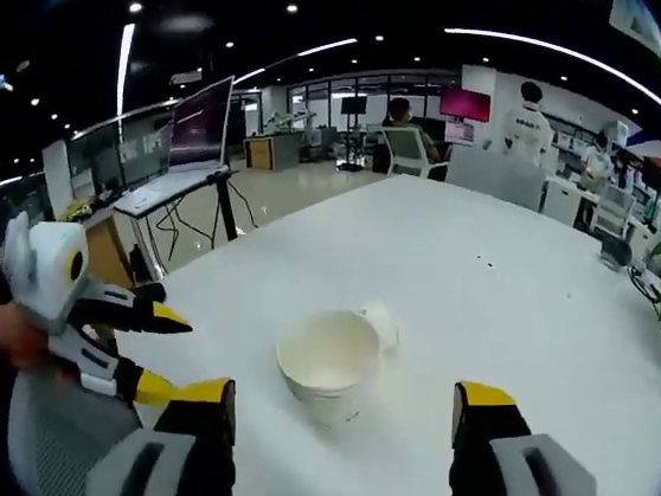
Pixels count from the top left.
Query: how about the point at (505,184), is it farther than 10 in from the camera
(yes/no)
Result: Yes.
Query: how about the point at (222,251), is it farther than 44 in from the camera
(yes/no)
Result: No.
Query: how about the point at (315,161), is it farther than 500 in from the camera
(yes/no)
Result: No.
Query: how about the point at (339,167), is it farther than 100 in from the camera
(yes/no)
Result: Yes.
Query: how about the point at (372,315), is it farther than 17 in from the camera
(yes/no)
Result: No.
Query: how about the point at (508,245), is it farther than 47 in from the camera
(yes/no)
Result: No.
